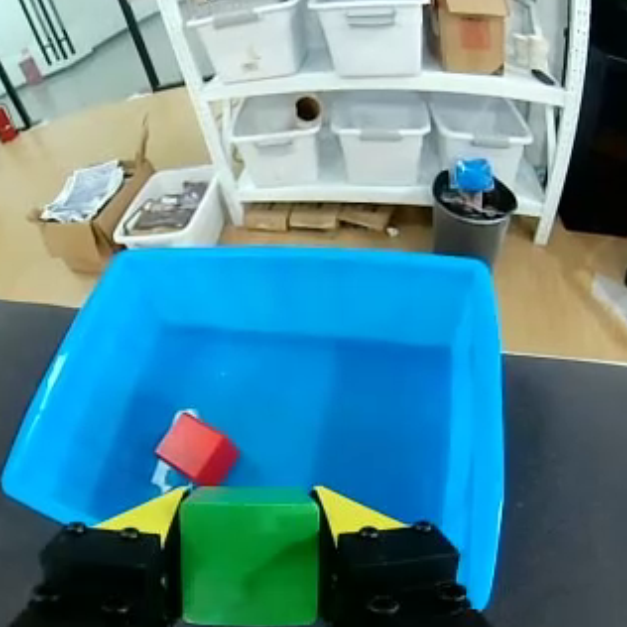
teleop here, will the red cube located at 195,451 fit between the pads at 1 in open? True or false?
False.
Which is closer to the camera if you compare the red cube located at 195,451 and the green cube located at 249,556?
The green cube.
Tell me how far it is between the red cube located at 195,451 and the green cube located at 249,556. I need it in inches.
4.9 in.
